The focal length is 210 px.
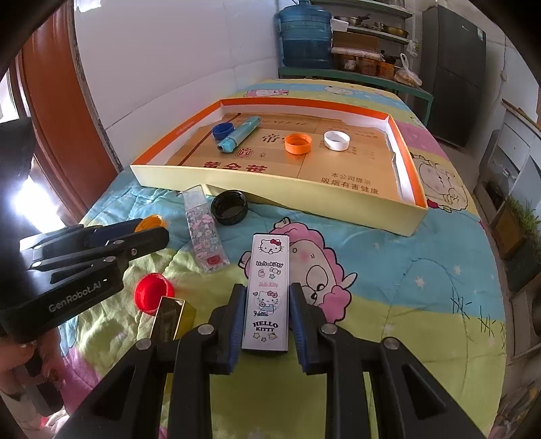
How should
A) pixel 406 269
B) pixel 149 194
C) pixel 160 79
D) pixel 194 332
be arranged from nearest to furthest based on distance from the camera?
pixel 194 332
pixel 406 269
pixel 149 194
pixel 160 79

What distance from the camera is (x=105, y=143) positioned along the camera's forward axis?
0.707ft

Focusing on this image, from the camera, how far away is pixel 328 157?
0.214 m

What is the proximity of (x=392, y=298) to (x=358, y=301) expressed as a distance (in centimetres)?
2.7

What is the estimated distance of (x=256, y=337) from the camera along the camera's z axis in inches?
4.08

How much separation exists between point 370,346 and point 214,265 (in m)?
0.108

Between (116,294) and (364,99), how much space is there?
61.5cm

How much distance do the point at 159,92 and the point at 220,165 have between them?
24.2 centimetres

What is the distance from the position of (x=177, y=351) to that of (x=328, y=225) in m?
0.134

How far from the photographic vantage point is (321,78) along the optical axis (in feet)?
2.694

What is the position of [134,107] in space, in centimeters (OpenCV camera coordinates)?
(-22.2, -21.3, 23.8)

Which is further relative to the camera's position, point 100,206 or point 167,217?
point 100,206

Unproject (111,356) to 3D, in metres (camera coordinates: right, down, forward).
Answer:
(-0.118, 0.091, 0.102)

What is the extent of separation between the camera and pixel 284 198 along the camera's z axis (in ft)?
0.537

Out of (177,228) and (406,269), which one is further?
(177,228)

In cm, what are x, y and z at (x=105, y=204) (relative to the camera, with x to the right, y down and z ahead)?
(-21.8, -4.3, 21.2)

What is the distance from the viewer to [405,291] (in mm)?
120

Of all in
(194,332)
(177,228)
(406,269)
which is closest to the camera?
(194,332)

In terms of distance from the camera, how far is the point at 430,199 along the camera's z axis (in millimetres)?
173

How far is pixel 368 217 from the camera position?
14.9cm

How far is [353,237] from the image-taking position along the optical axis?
0.149 metres

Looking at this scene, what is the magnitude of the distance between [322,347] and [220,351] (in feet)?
0.131

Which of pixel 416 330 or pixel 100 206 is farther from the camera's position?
pixel 100 206
